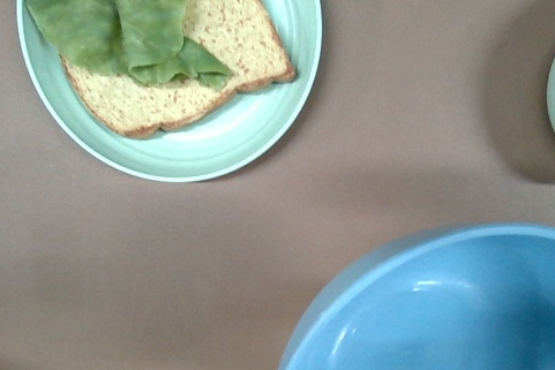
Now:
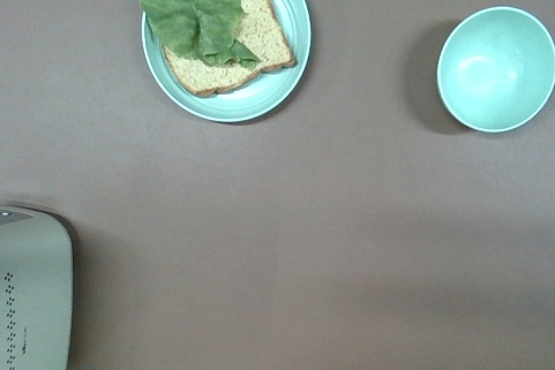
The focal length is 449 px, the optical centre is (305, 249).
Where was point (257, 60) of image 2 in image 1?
[228, 73]
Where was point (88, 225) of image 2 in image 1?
out of view
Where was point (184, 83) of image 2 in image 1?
[102, 118]
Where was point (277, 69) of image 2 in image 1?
[264, 87]
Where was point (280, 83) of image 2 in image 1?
[272, 111]
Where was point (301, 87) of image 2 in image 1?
[308, 114]
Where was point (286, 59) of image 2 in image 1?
[280, 69]
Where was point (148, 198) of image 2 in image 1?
[63, 305]
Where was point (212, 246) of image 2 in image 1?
out of view
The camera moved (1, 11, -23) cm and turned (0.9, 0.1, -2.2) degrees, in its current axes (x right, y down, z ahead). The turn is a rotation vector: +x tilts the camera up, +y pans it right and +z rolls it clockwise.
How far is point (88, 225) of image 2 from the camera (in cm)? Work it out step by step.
In image 1: out of view, so can't triangulate
Estimated depth ~ 59.3 cm
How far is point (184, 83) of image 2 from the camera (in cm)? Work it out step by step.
In image 1: (102, 118)
Lens distortion: small
With the camera's turn undone = (102, 118) rotated by (-0.9, -0.1, 2.2) degrees = (107, 118)
Parallax in x = 107 - 184 = -77 px
Pixels from centre = 107 - 305 = -198 px
Depth = (focal length * move right - pixels from centre * move ahead) / parallax = (449 * 1 - (-198) * (-23)) / (-77) = (449 - 4554) / (-77) = -4105 / (-77) = 53.3 cm
